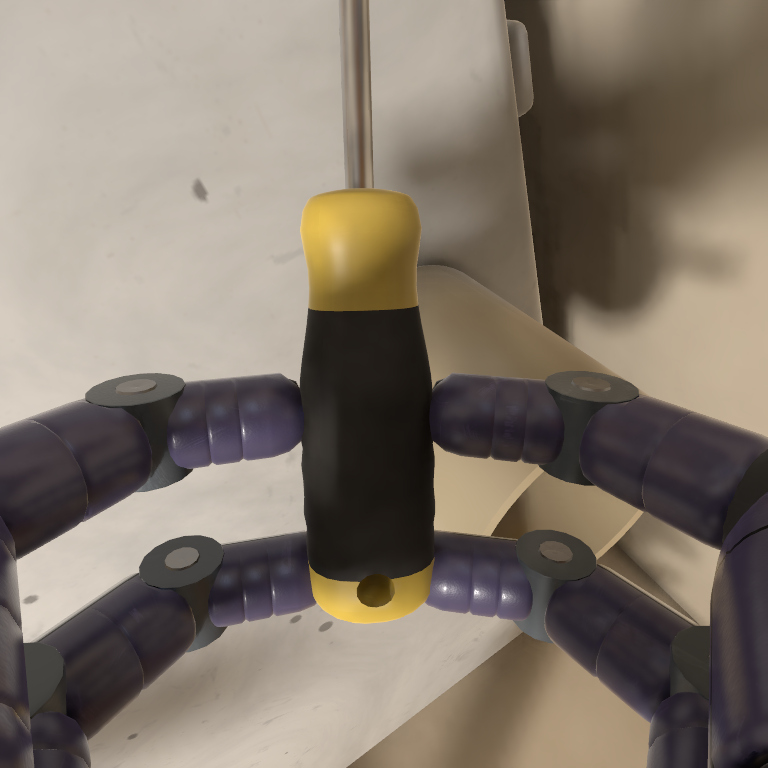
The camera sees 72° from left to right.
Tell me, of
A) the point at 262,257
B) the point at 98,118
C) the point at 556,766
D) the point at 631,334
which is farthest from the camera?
the point at 556,766

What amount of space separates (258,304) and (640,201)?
0.320 metres

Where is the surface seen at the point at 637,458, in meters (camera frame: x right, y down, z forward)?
(0.046, 0.014, 0.097)

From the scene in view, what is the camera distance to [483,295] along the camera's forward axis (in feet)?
0.915

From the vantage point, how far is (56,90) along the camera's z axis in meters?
0.187

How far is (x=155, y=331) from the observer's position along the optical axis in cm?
25.3

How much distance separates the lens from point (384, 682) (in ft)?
2.042

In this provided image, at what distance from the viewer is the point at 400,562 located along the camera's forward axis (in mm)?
122

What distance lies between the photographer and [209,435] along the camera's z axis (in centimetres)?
11.0

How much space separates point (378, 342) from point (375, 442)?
21mm

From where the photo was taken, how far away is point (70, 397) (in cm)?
25.1

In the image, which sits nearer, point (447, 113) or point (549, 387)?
point (549, 387)

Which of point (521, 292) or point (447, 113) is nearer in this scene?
point (447, 113)

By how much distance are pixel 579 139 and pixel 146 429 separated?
0.445 metres

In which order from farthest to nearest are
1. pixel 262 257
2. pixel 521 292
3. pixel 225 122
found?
pixel 521 292 → pixel 262 257 → pixel 225 122

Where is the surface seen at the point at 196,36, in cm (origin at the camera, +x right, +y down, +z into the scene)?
(-7.0, -13.0, 19.8)

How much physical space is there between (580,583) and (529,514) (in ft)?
0.609

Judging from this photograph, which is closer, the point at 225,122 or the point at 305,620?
the point at 225,122

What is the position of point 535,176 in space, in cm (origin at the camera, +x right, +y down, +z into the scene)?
(14.7, -20.2, 51.6)

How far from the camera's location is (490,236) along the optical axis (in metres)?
0.322

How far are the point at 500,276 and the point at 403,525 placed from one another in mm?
257

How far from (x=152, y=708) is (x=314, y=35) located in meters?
0.479

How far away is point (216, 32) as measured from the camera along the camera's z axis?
0.657 ft
